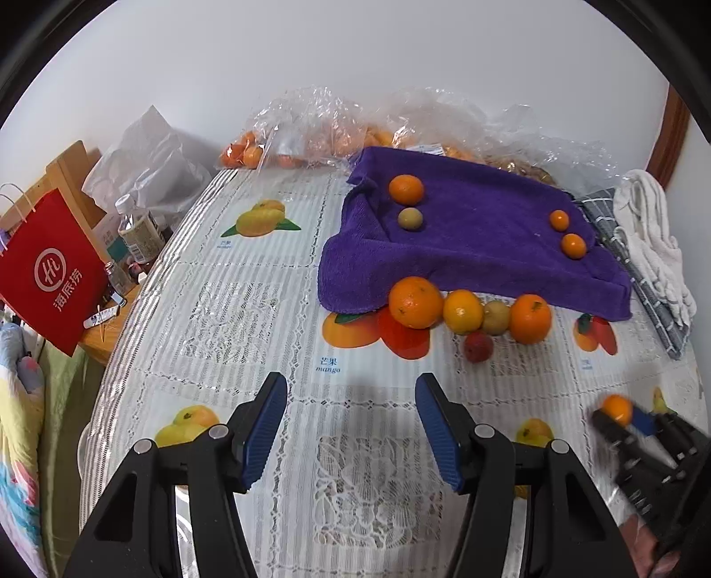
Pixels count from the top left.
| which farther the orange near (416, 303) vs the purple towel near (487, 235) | the purple towel |
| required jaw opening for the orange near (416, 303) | 0.04m |
